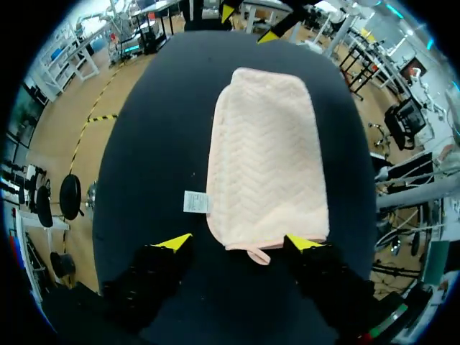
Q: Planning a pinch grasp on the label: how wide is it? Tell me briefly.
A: Somewhere near 37 mm.
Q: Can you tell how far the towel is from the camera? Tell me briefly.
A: 243 mm or so.
